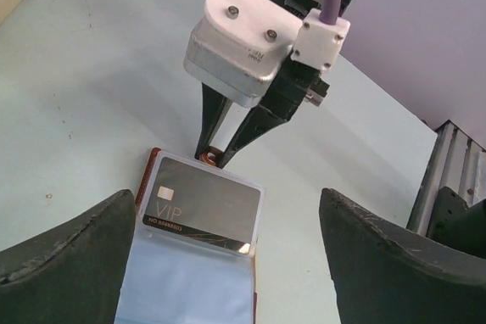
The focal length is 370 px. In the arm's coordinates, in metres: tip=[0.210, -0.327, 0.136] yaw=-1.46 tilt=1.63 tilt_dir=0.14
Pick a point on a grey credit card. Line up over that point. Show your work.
Grey credit card: pixel (200, 203)
Where the gripper would land: (149, 301)
Gap right in the image ≈ 0.027 m
Gap up in the image ≈ 0.079 m
Image right, in the arm's axes = (cos(yaw), sin(yaw)) = (cos(-1.46), sin(-1.46)) = (0.111, -0.994)
Image up, in the arm's axes = (-sin(yaw), cos(yaw)) = (0.994, 0.111)
Move = gap right × image right + gap up × image up = 0.027 × (0.111, -0.994) + 0.079 × (0.994, 0.111) = (0.082, -0.018) m
Goal = tip + move = (0.210, -0.327) + (0.082, -0.018) = (0.292, -0.345) m
Distance to move = √(0.082² + (-0.018)²) = 0.084 m
Lined up to begin with (within 0.02 m)? 0.084 ≥ 0.02, so no
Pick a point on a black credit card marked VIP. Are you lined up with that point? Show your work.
Black credit card marked VIP: pixel (185, 231)
Where the gripper would land: (149, 301)
Gap right in the image ≈ 0.018 m
Gap up in the image ≈ 0.052 m
Image right, in the arm's axes = (cos(yaw), sin(yaw)) = (cos(-1.46), sin(-1.46)) = (0.111, -0.994)
Image up, in the arm's axes = (-sin(yaw), cos(yaw)) = (0.994, 0.111)
Move = gap right × image right + gap up × image up = 0.018 × (0.111, -0.994) + 0.052 × (0.994, 0.111) = (0.054, -0.012) m
Goal = tip + move = (0.210, -0.327) + (0.054, -0.012) = (0.264, -0.339) m
Distance to move = √(0.054² + (-0.012)²) = 0.055 m
Lined up (within 0.02 m)? 0.055 ≥ 0.02, so no
